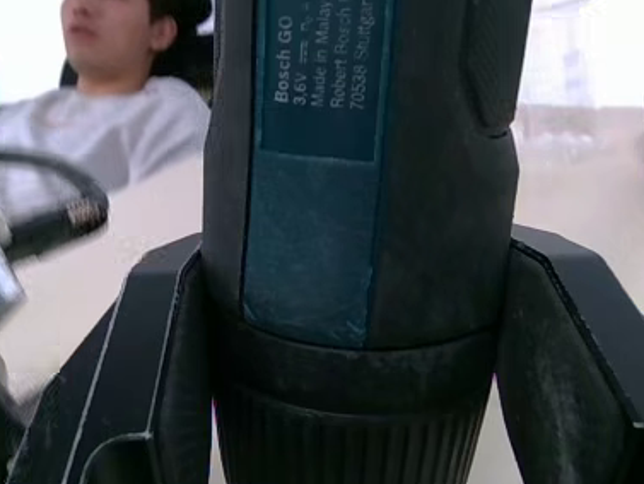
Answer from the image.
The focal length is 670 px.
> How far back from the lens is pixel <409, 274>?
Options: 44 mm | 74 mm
74 mm
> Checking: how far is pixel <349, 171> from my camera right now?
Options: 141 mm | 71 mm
71 mm
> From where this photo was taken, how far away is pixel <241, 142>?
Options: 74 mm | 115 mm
74 mm
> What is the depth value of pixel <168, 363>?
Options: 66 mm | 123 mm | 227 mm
66 mm
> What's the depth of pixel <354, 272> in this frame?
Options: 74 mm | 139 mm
74 mm
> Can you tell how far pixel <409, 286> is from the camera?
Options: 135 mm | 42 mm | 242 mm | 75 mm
75 mm
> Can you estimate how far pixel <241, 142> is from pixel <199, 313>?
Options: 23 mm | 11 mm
23 mm
